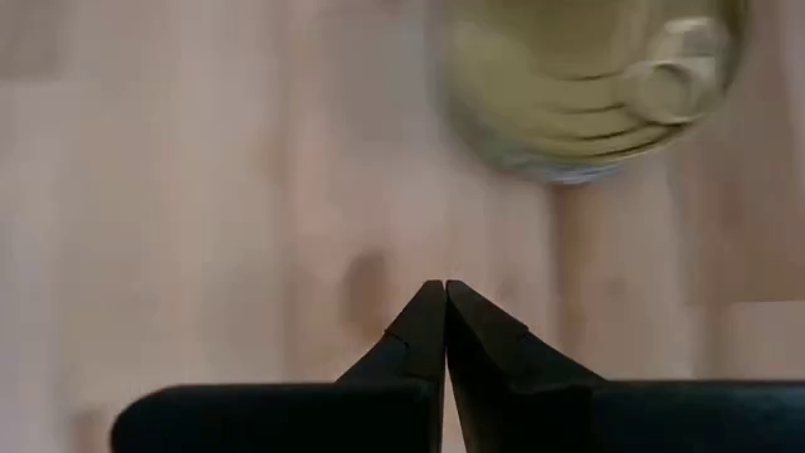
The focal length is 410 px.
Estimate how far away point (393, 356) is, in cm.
6.5
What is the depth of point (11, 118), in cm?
15.6
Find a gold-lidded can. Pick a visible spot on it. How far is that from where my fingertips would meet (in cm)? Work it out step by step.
Where the fingertips would meet: at (449, 295), depth ≈ 10.9 cm
Gold-lidded can: at (582, 79), depth ≈ 14.1 cm
Ahead = object depth - fingertip depth = 14.1 - 10.9 = 3.2 cm
Right of the fingertips ≈ 5.0 cm
Down from the fingertips ≈ -6.9 cm
Total distance = √(ahead² + right² + down²) = √(3.2² + 5.0² + (-6.9)²) = 9.1 cm
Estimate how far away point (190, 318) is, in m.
0.146
